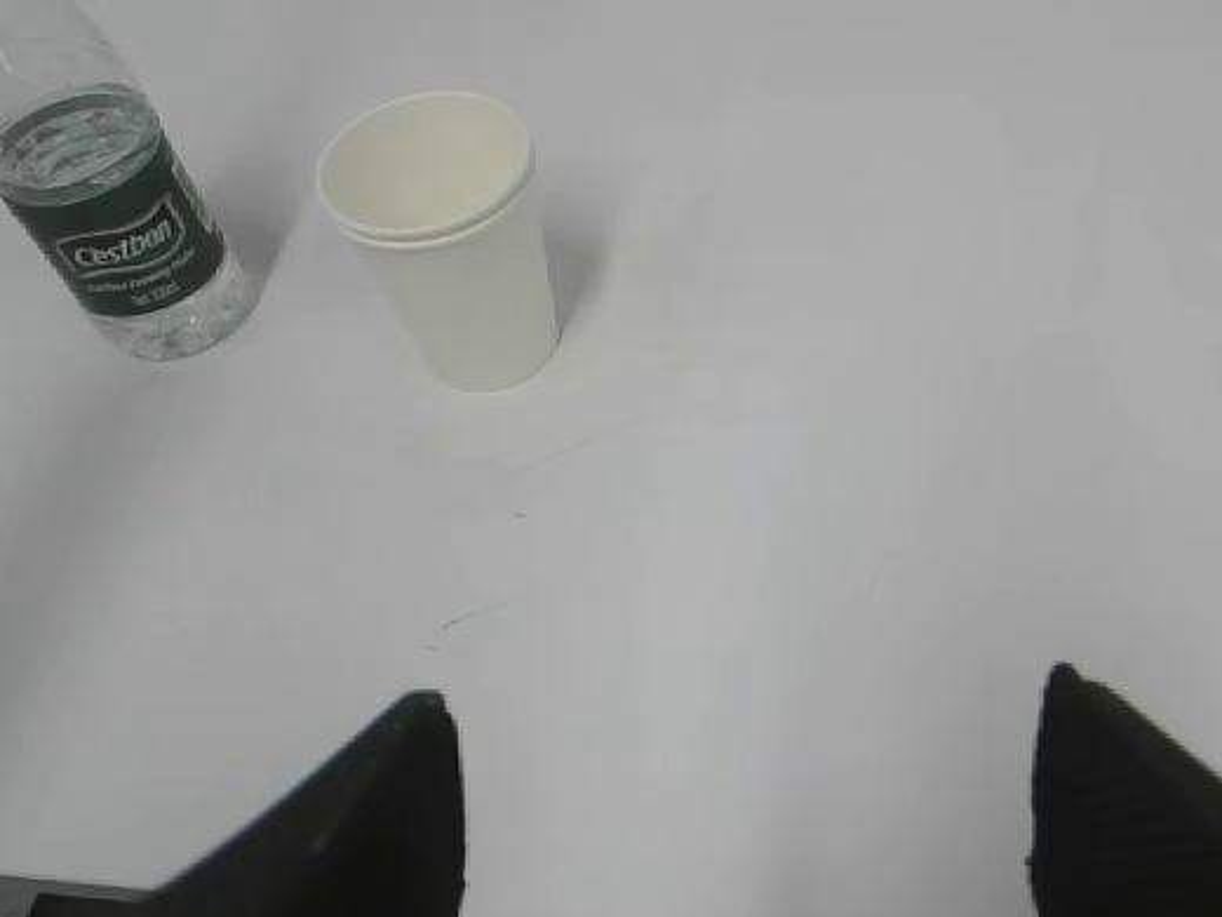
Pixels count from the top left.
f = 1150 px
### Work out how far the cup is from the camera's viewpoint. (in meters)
0.365 metres.

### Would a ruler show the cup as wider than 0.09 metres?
No.

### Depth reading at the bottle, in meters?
0.405 metres.

